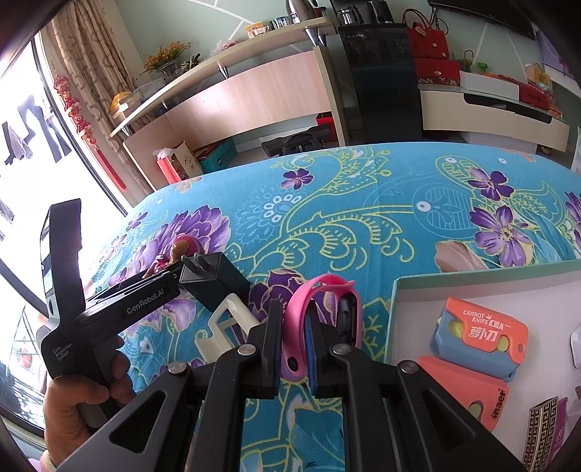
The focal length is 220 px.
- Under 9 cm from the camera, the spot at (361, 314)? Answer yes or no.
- no
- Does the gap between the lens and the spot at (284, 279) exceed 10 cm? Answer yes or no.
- yes
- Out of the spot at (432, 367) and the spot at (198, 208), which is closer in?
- the spot at (432, 367)
